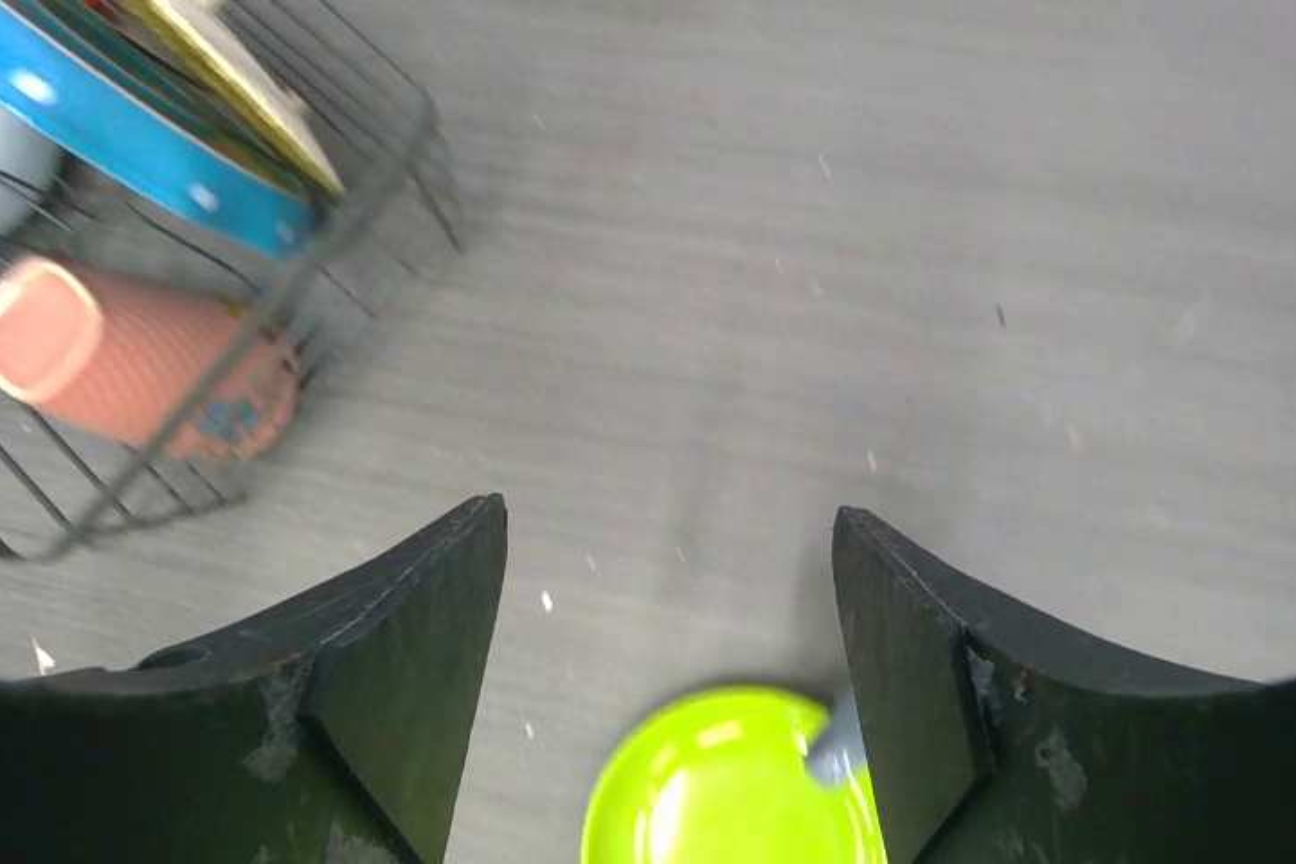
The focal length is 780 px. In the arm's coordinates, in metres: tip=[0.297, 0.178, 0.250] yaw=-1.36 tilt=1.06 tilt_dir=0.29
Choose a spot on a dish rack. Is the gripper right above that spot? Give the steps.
Dish rack: at (42, 486)
Going straight down, the gripper lands at: (736, 554)
Gap right in the image ~ -0.381 m
Gap up in the image ~ 0.036 m
Image right, in the arm's axes = (cos(yaw), sin(yaw)) = (cos(-1.36), sin(-1.36)) = (0.209, -0.978)
Image up, in the arm's axes = (-sin(yaw), cos(yaw)) = (0.978, 0.209)
Move = gap right * image right + gap up * image up = -0.381 * (0.209, -0.978) + 0.036 * (0.978, 0.209) = (-0.044, 0.380) m
Goal = tip + move = (0.297, 0.178) + (-0.044, 0.380) = (0.253, 0.558) m
Distance to move = sqrt((-0.044)**2 + 0.380**2) = 0.383 m
Lined up (within 0.02 m)? 0.383 >= 0.02, so no
